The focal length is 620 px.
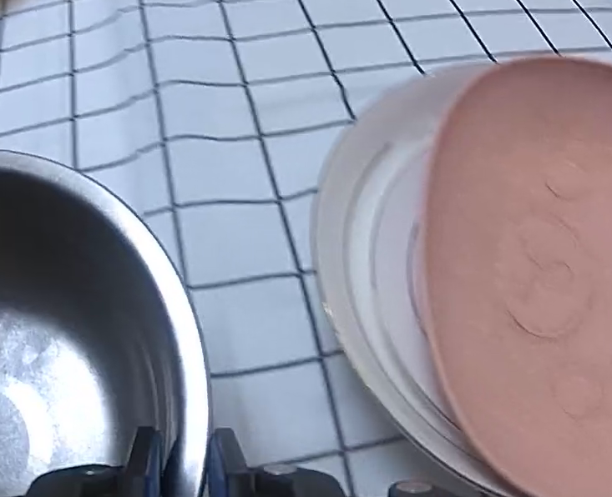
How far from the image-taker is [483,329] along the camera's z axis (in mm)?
222

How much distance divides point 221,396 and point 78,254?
0.288ft

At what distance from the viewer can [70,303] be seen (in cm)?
17.3

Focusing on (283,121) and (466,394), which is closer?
(466,394)

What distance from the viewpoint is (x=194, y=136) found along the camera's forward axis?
0.949ft

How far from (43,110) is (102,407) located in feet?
0.661

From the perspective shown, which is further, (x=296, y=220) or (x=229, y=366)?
(x=296, y=220)

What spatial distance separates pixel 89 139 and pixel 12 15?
0.463 ft

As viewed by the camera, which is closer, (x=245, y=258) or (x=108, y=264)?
(x=108, y=264)

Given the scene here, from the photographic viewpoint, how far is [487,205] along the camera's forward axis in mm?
247

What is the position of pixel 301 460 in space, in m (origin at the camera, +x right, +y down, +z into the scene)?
(0.000, 0.076, 0.216)

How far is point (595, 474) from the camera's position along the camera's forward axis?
185mm

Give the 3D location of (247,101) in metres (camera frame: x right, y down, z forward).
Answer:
(-0.028, -0.075, 0.308)

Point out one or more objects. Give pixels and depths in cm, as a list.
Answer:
- white plate (356, 229): 24.2 cm
- pink eared plate (606, 304): 22.6 cm

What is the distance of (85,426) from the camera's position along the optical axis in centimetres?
16.5

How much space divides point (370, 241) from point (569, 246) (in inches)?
3.33

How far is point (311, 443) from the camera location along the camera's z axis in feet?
0.721

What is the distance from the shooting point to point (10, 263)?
0.572ft
